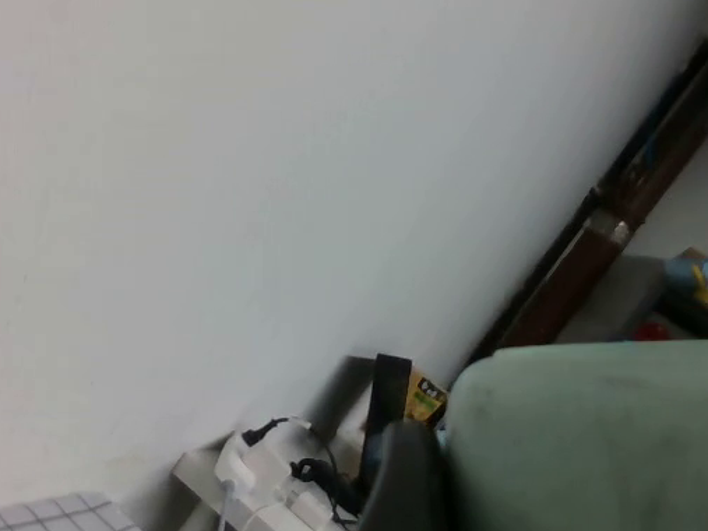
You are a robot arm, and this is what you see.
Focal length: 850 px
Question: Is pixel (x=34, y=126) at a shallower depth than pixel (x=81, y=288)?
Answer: Yes.

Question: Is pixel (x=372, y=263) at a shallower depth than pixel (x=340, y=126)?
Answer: No.

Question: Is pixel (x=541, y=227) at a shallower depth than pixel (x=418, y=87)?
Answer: No.

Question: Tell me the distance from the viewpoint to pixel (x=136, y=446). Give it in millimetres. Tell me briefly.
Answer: Pixel (x=136, y=446) has a depth from the camera of 1047 mm.

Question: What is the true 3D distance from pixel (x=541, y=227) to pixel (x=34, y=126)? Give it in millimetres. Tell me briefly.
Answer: The distance separating pixel (x=541, y=227) and pixel (x=34, y=126) is roughly 2276 mm.

